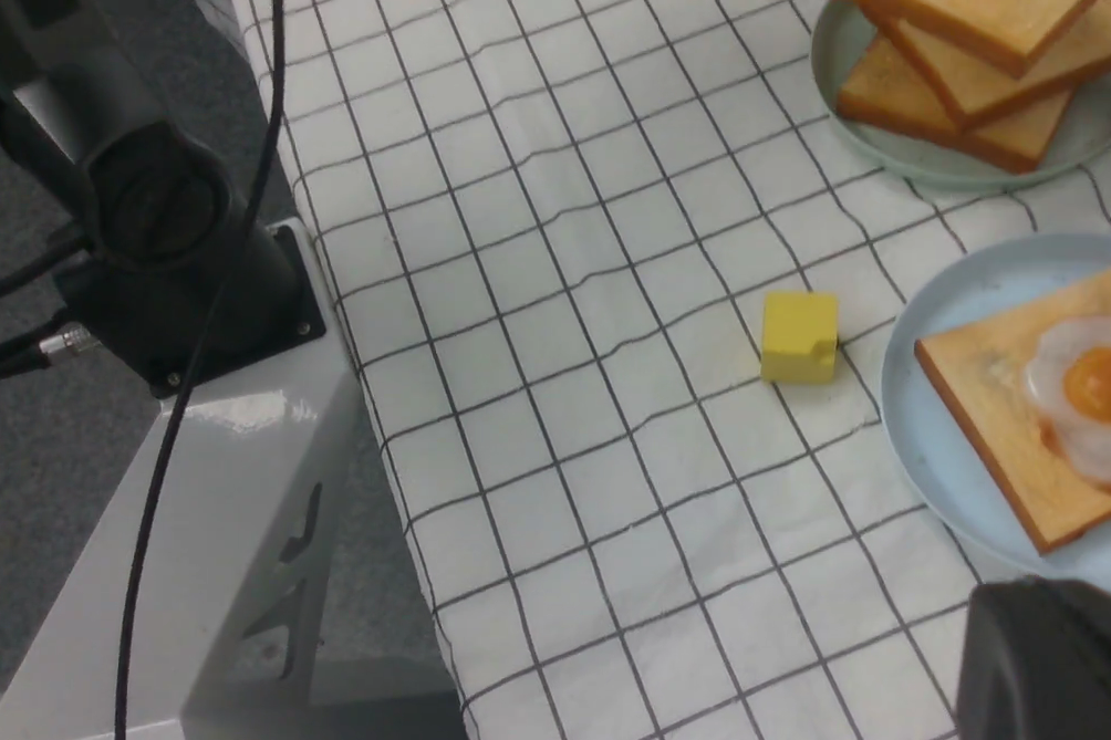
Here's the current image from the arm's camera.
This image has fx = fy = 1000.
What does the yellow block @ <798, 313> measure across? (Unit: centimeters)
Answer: 3.6 centimeters
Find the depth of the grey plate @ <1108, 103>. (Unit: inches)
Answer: 22.2 inches
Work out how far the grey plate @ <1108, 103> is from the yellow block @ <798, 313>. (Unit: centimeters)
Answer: 23.1 centimeters
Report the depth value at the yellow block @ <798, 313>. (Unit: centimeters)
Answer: 49.5 centimeters
